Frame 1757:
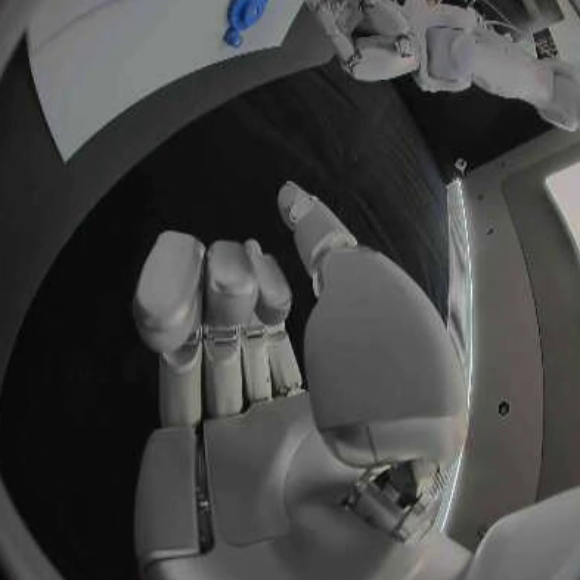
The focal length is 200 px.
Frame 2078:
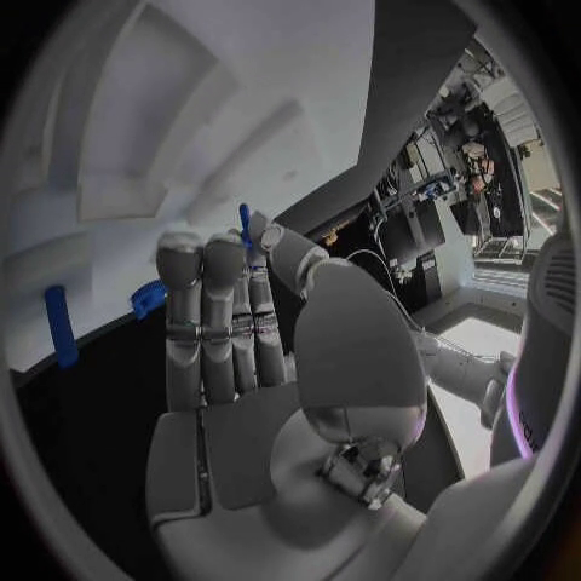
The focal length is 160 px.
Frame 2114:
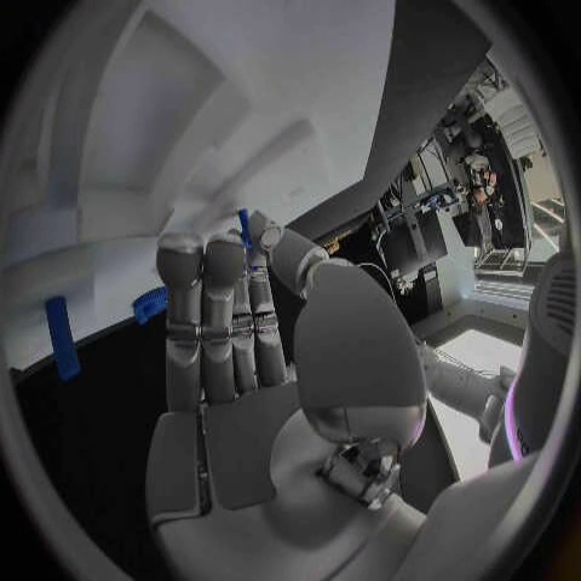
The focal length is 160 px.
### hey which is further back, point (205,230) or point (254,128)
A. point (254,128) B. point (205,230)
B. point (205,230)

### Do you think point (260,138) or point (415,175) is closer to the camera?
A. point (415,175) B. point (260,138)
B. point (260,138)

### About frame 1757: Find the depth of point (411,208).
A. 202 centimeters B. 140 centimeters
B. 140 centimeters

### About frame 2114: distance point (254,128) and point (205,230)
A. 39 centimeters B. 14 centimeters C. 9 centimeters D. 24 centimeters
C. 9 centimeters

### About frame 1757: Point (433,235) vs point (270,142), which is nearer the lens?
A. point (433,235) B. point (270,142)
B. point (270,142)

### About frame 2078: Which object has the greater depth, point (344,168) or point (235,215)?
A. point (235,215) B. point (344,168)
B. point (344,168)

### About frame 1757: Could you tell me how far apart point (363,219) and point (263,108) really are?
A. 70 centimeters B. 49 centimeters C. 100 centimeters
A. 70 centimeters

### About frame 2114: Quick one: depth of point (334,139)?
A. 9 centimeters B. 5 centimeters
A. 9 centimeters

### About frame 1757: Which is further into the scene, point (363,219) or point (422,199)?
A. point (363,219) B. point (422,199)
B. point (422,199)

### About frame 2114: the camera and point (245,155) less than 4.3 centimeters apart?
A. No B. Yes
A. No

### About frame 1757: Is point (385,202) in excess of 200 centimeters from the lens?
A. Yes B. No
B. No

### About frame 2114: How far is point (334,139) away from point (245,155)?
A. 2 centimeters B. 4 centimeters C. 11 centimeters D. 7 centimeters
D. 7 centimeters

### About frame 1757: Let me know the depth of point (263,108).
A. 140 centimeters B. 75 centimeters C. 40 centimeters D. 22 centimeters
B. 75 centimeters

